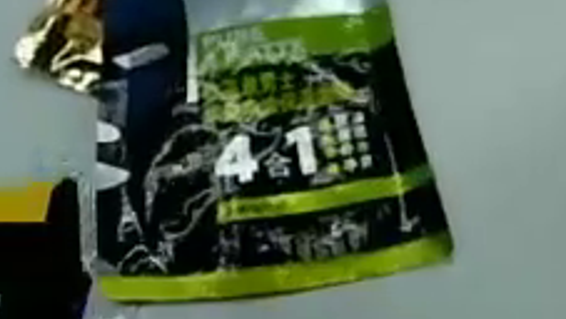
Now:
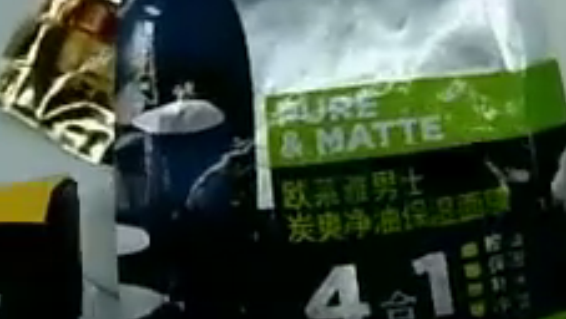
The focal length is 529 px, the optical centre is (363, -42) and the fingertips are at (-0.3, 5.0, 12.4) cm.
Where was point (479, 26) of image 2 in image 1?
out of view
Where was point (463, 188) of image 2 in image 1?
[319, 83]
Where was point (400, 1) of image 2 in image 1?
out of view
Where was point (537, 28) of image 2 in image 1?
out of view
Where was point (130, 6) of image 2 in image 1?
out of view
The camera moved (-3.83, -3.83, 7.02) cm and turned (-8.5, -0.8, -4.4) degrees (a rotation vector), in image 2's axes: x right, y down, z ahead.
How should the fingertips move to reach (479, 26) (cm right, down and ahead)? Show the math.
In image 1: out of view, so can't triangulate
Depth ~ 13.7 cm
Right of the camera = (x - centre x) * depth / focal length = (479 - 363) * 13.7 / 529 = 3.0 cm
Down from the camera = (y - centre y) * depth / focal length = (26 - (-42)) * 13.7 / 529 = 1.8 cm
Offset = (right, down, depth) - fingertips = (3.0, 1.8, 13.7) - (-0.3, 5.0, 12.4) = (3.3, -3.2, 1.3) cm
If I closed now, would that point be between the fingertips? no
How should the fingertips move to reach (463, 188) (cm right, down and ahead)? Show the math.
In image 1: (319, 83)
Lens distortion: too large to triangulate
Depth ~ 11.4 cm
Right of the camera ~ 2.4 cm
Down from the camera ~ 5.4 cm
Offset = (right, down, depth) - fingertips = (2.4, 5.4, 11.4) - (-0.3, 5.0, 12.4) = (2.7, 0.4, -1.0) cm
If I closed now, would that point be between the fingertips? maybe
